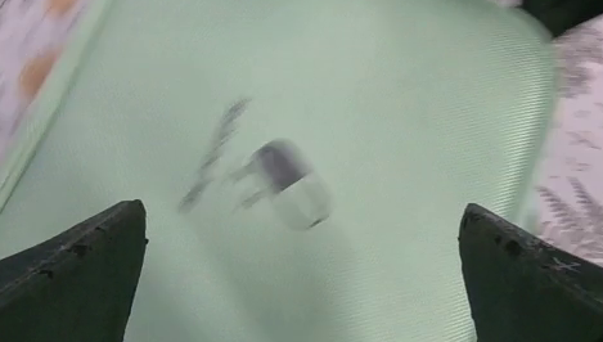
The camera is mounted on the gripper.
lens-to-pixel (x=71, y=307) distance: 10 cm.
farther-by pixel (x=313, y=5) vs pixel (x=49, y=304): 16 cm.
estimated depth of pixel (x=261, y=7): 26 cm.
